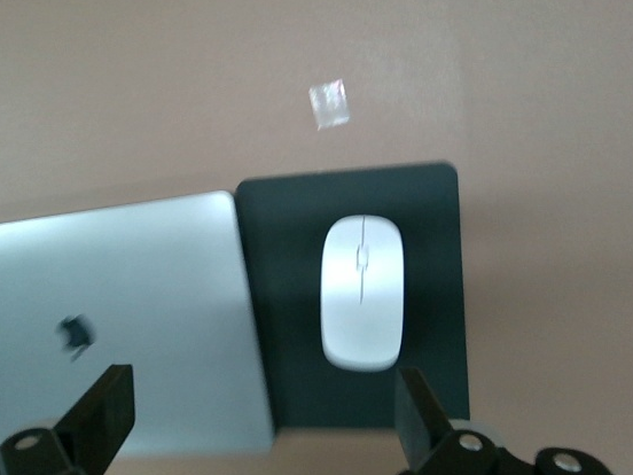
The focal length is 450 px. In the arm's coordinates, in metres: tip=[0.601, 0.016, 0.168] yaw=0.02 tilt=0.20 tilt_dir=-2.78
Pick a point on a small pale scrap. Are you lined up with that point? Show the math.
Small pale scrap: at (327, 104)
Spot straight below the gripper: (321, 259)
Offset right in the picture ~ 0.003 m
Offset up in the picture ~ 0.111 m
Picture right, in the arm's axes = (cos(yaw), sin(yaw)) = (cos(0.02), sin(0.02)) = (1.000, 0.020)
Picture up, in the arm's axes = (-sin(yaw), cos(yaw)) = (-0.020, 1.000)
Move = offset right * picture right + offset up * picture up = 0.003 * (1.000, 0.020) + 0.111 * (-0.020, 1.000) = (0.001, 0.111) m
New position = tip + move = (0.601, 0.016) + (0.001, 0.111) = (0.602, 0.127) m
Length of the move = sqrt(0.001**2 + 0.111**2) = 0.111 m
Lined up (within 0.02 m)? 0.111 >= 0.02, so no
